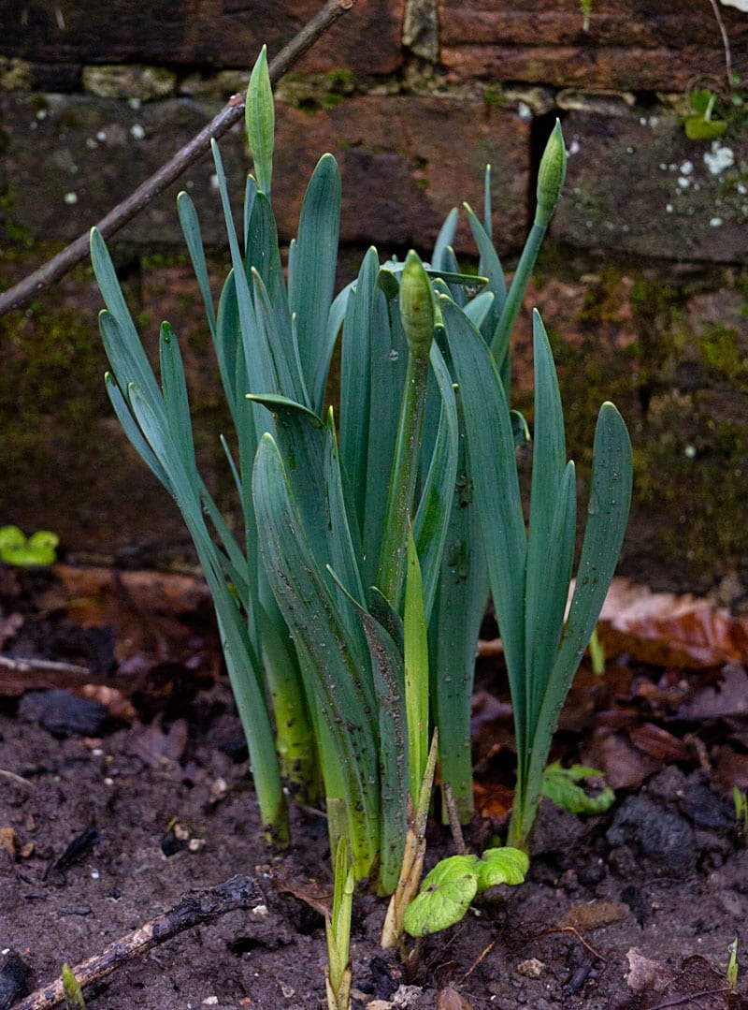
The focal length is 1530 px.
Between the plant stem at pixel (403, 480) and the blade-like leaf at pixel (320, 650), the distance is 10.9 cm.
When the red brick at pixel (407, 166) and the pointed green leaf at pixel (493, 482) are compared by distance to the camera, the closer is the pointed green leaf.
Point (43, 757) appears at a camera distance of 110.5 cm.
Comparing point (414, 639) with point (475, 161), the object at greater depth is point (475, 161).
The distance from the camera to point (109, 137) exceeds that to the blade-like leaf at pixel (320, 650) by 42.9 cm.
From where the picture was taken, the plant stem at pixel (403, 480) is about 82.3 cm away.
